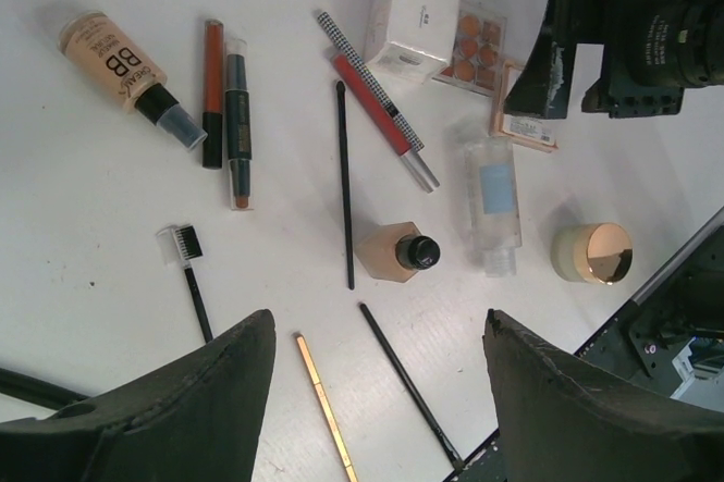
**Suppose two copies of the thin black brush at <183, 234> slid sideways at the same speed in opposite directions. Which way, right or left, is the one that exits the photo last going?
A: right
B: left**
A: right

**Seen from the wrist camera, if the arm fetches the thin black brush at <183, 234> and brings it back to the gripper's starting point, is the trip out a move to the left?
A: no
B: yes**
B: yes

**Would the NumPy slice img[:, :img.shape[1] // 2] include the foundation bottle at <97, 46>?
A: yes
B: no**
A: yes

